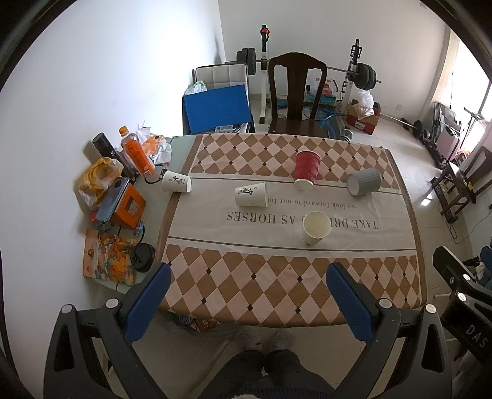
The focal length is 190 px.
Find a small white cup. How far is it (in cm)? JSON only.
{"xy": [173, 182], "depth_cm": 58.4}
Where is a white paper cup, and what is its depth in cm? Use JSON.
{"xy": [316, 225], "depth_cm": 45.4}
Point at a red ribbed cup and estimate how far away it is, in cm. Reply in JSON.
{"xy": [308, 161], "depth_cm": 56.8}
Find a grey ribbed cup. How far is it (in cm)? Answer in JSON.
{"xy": [363, 182], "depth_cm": 52.0}
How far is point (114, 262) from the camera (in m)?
0.464
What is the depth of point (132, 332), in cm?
6.1
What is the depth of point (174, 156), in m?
0.735
